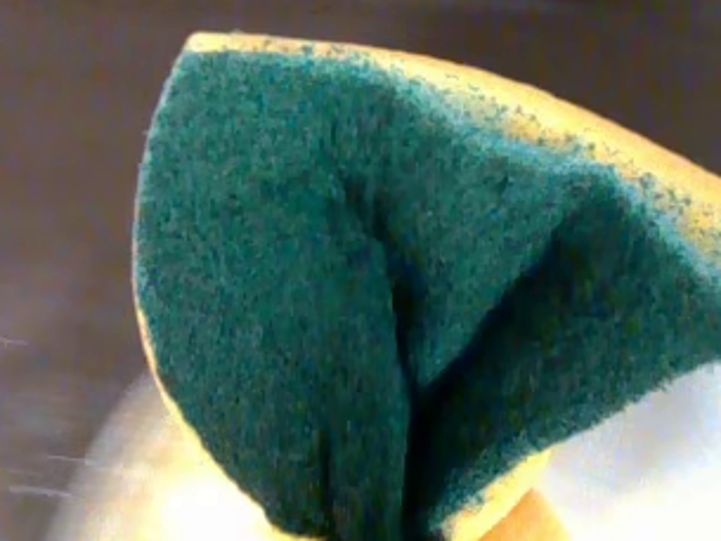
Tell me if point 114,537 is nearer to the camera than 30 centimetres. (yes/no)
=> yes
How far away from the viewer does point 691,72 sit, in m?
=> 0.171 metres from the camera.
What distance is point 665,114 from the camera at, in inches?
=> Estimated at 6.7 inches.
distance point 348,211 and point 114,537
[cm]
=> Just about 10.1 centimetres.
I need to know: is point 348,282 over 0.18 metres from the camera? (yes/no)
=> no
